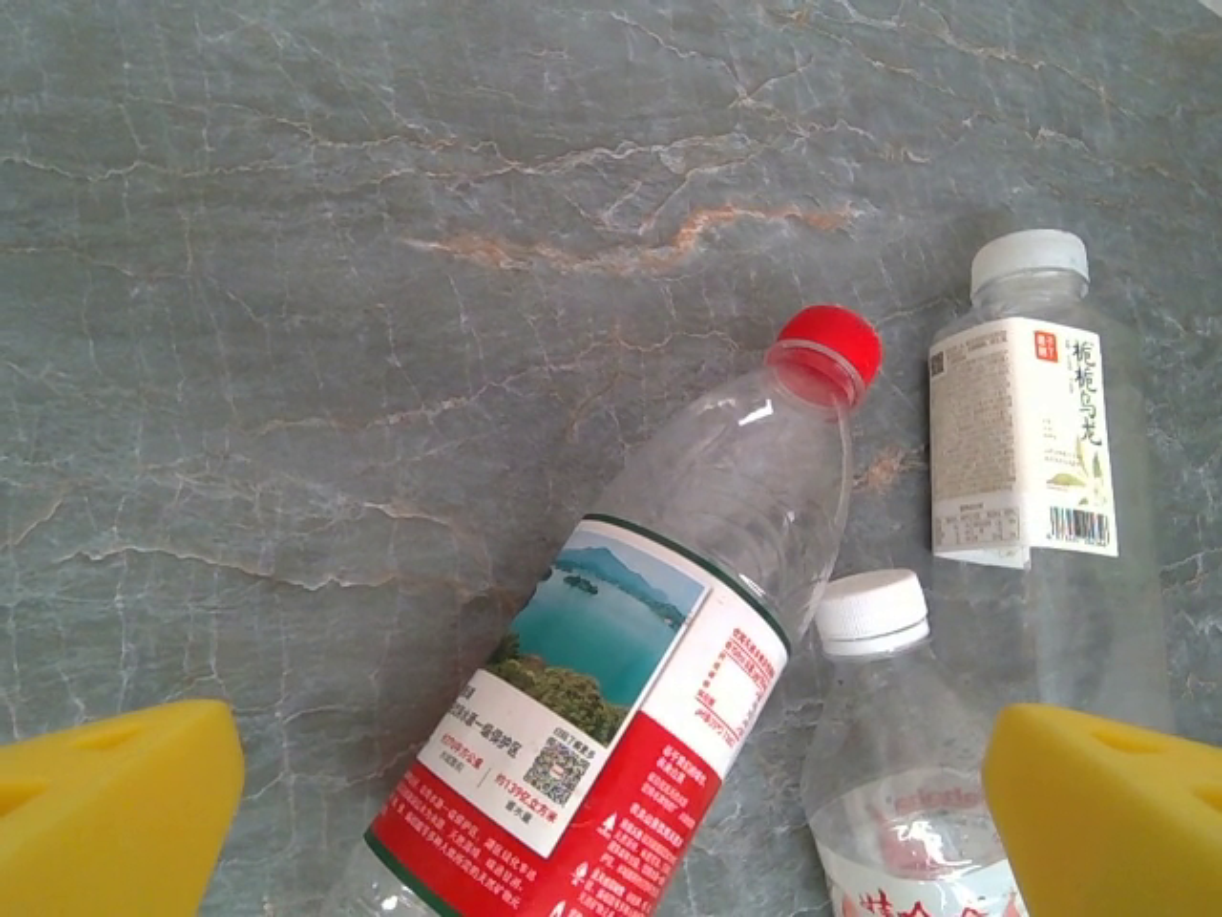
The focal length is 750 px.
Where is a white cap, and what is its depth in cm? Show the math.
Location: (871, 612)
Edges: (864, 573), (877, 652)
Apparent span = √((877 − 864)² + (652 − 573)²) = 80 px
Physical span ≈ 2.4 cm
Distance = focal length × physical span ÷ apparent span = 750 × 2.4 ÷ 80 = 22.5 cm
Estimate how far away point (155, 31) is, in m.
0.201
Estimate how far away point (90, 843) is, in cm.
6.9
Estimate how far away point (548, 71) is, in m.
0.250
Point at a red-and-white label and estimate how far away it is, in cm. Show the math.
Location: (558, 793)
Edges: (476, 673), (698, 823)
Apparent span = √((698 − 476)² + (823 − 673)²) = 268 px
Physical span ≈ 6.0 cm
Distance = focal length × physical span ÷ apparent span = 750 × 6.0 ÷ 268 = 16.8 cm
